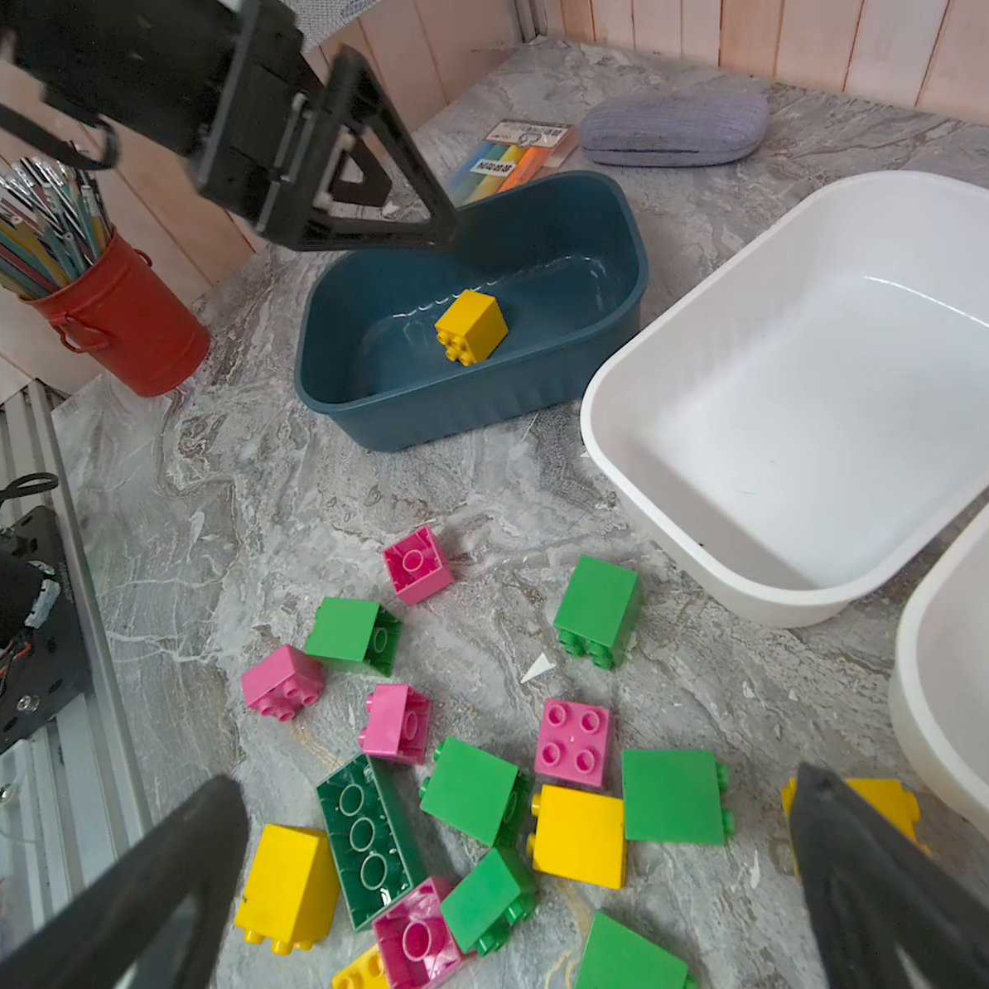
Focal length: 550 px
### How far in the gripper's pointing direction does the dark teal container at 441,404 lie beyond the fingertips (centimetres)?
28.1cm along the approach axis.

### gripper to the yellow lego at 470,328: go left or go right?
Left!

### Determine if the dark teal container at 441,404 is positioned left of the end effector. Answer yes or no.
yes

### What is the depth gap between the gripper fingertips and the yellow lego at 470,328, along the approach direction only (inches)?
Close to 13.5in.

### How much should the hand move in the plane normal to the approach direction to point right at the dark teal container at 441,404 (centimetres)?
Move the gripper 4.0cm to the left and 2.9cm down.

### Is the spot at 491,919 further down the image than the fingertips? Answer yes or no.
Yes.

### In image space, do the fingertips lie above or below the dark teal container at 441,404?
The fingertips appear below the dark teal container at 441,404 in the camera image.

